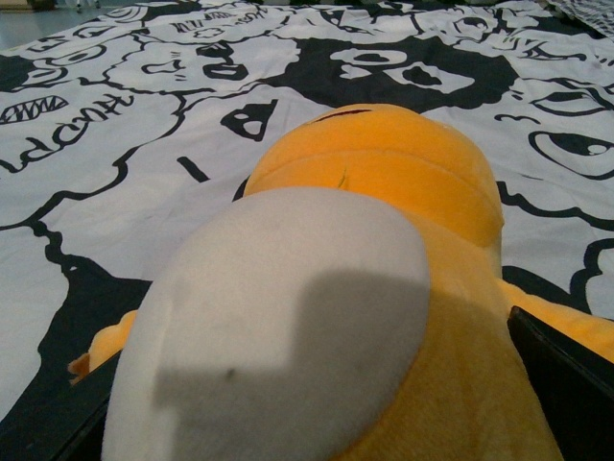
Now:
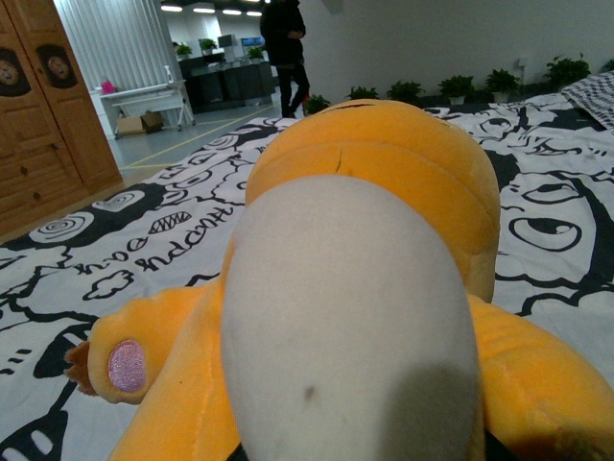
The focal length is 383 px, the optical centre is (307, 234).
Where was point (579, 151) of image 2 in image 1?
[583, 57]
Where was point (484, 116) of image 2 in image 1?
[457, 13]
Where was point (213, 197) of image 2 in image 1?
[105, 80]
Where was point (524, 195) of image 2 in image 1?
[534, 103]
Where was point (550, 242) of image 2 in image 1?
[585, 166]
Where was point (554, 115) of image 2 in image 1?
[536, 21]
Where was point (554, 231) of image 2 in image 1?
[587, 152]
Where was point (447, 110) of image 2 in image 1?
[411, 6]
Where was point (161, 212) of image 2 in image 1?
[21, 95]
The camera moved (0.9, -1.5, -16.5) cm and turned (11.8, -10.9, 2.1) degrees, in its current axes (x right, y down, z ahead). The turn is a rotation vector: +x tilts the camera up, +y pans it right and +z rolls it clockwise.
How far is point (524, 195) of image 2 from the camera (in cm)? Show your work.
In image 1: (534, 103)
Lens distortion: small
With the camera's turn undone = (534, 103) rotated by (-11.8, 10.9, -2.1) degrees = (626, 164)
Disparity in x = 626 - 524 = 102 px
Pixels from centre = 626 - 307 = 319 px
Depth = (focal length * move right - pixels from centre * move ahead) / disparity = (383 * 0.9 - 319 * (-16.5)) / 102 = (344.7 - (-5263.5)) / 102 = 5608.2 / 102 = 55.0 cm
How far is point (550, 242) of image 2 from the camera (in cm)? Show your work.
In image 1: (585, 166)
Lens distortion: small
With the camera's turn undone = (585, 166) rotated by (-11.8, 10.9, -2.1) degrees = (706, 228)
Disparity in x = 706 - 550 = 156 px
Pixels from centre = 706 - 307 = 399 px
Depth = (focal length * move right - pixels from centre * move ahead) / disparity = (383 * 0.9 - 399 * (-16.5)) / 156 = (344.7 - (-6583.5)) / 156 = 6928.2 / 156 = 44.4 cm
